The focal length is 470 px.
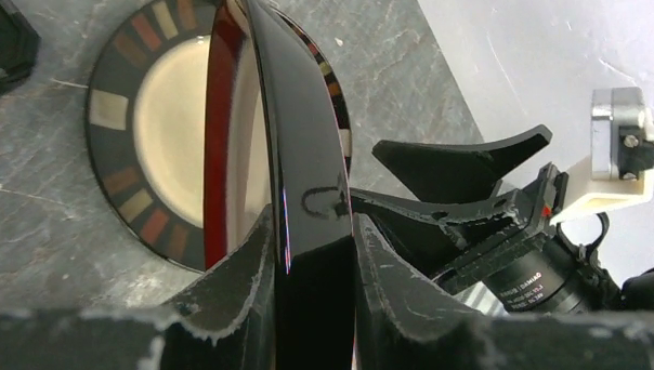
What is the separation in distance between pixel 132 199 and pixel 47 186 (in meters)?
0.053

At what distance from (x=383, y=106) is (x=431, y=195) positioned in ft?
0.576

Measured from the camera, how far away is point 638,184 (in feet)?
0.731

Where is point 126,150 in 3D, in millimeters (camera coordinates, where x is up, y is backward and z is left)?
(23, -316, 135)

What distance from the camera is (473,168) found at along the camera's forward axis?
0.327 m

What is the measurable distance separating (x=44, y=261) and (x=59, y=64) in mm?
129

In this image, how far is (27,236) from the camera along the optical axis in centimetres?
29.3

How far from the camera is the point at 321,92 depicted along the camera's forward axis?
12.9 cm

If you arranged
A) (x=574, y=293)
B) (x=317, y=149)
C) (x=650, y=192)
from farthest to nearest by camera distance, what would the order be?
(x=574, y=293)
(x=650, y=192)
(x=317, y=149)

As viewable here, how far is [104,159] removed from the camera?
0.302 m

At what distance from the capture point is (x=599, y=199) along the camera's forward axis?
0.779 feet

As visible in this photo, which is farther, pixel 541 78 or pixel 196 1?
pixel 541 78

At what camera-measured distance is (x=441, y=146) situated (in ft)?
1.102

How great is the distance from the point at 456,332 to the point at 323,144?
89mm

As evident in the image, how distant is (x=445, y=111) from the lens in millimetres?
569

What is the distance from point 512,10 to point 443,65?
9.9 centimetres

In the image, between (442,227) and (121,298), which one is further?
(121,298)

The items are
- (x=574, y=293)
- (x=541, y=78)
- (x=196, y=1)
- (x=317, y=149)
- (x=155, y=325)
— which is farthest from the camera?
(x=541, y=78)

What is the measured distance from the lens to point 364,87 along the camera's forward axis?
48.5 cm

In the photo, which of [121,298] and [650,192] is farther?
[121,298]

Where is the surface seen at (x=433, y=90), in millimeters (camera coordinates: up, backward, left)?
(114, -557, -129)

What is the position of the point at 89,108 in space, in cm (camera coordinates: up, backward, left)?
(4.9, -29.6, 15.1)

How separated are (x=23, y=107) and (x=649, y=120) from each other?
35.9cm
